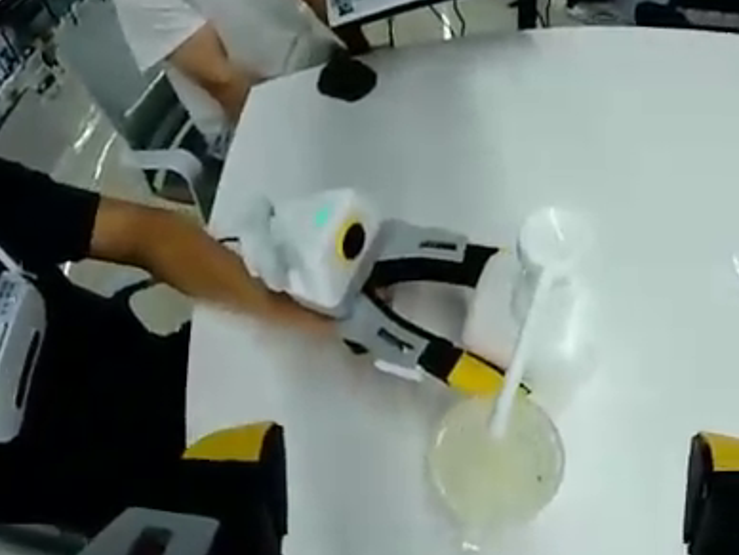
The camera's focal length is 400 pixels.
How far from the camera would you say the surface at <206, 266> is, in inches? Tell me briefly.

I'd say 14.5 in.

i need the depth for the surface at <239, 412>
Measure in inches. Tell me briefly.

Approximately 13.4 in.

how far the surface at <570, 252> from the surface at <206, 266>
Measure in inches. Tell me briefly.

Looks like 13.1 in.

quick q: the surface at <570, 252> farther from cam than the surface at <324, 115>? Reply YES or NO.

NO

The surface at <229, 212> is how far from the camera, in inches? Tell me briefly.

It's 17.4 in away.

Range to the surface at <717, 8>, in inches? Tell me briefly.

The surface at <717, 8> sits about 43.1 in away.

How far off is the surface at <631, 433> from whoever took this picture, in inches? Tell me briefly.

About 9.4 in.

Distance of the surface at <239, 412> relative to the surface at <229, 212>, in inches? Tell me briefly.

approx 8.7 in

